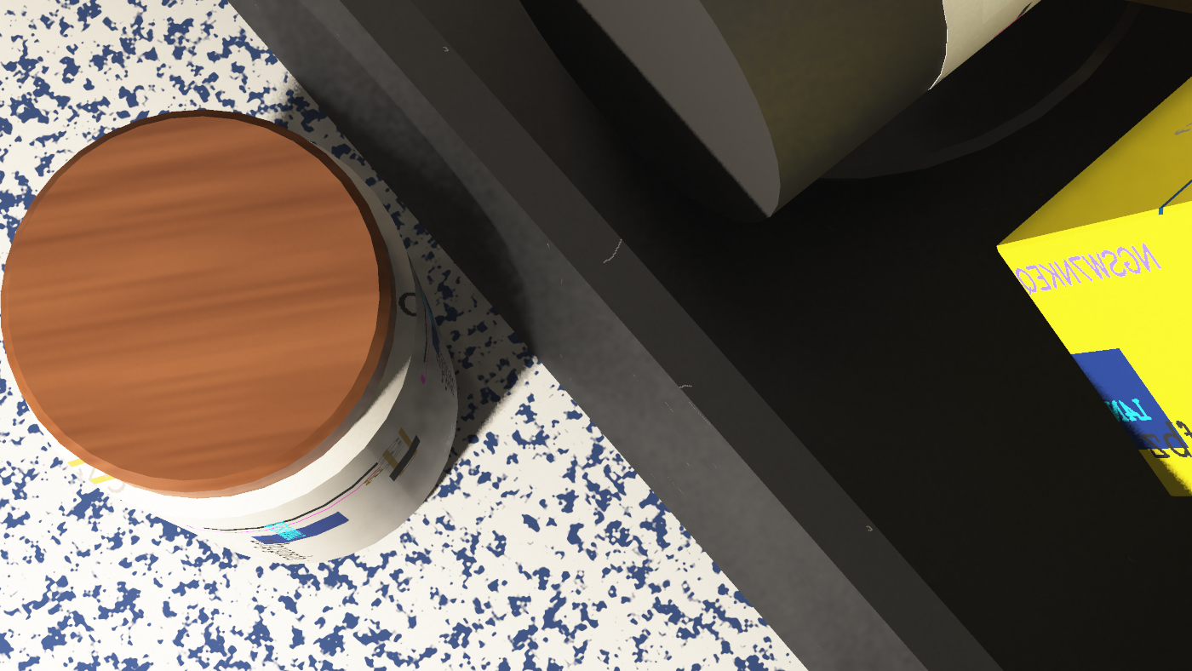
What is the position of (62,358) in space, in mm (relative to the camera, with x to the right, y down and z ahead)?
(-100, 4, 382)

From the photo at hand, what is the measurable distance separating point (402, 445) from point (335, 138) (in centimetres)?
13.1

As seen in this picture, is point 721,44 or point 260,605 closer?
point 721,44

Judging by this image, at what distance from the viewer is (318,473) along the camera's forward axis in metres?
0.396

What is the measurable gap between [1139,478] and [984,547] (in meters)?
0.044

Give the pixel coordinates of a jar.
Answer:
(230, 337)

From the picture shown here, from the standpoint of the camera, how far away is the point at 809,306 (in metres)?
0.528

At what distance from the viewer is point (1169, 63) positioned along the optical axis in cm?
53.9

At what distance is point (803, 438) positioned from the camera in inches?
20.52

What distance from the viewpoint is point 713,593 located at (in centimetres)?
51.7

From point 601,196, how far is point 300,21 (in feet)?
0.386

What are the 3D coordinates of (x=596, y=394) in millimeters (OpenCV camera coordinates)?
(0, 14, 473)

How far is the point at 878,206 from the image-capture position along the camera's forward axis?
0.532m

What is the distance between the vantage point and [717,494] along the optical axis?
0.416 metres

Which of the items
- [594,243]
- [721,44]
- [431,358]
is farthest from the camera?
[431,358]

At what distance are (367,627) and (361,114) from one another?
0.133 meters

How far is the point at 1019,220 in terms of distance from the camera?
0.532 m

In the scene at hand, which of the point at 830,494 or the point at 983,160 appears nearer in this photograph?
the point at 830,494
